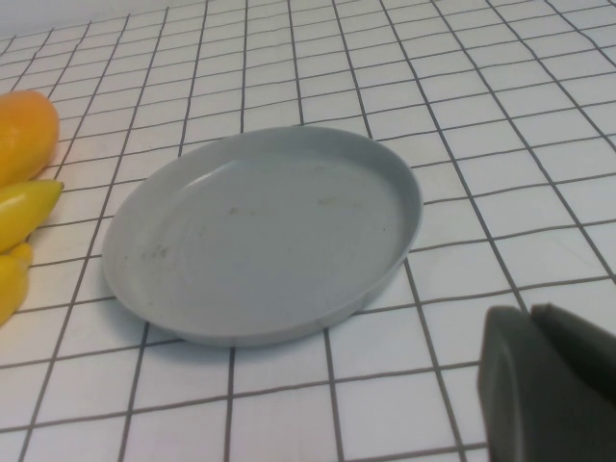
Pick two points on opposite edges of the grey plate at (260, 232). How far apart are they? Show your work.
True size ≈ 18.6 cm
Edges: (104, 272), (421, 202)
Size in pixels = √((421 - 104)² + (272 - 202)²) = 325 px
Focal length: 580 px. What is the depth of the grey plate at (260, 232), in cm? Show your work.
Distance from the camera = focal length × true size / size in pixels = 580 × 18.6 / 325 = 33.2 cm
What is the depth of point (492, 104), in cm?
43.6
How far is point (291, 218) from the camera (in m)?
0.366
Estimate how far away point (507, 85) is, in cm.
45.3
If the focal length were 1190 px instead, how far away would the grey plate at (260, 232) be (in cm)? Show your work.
Distance from the camera = focal length × true size / size in pixels = 1190 × 18.6 / 325 = 68.1 cm
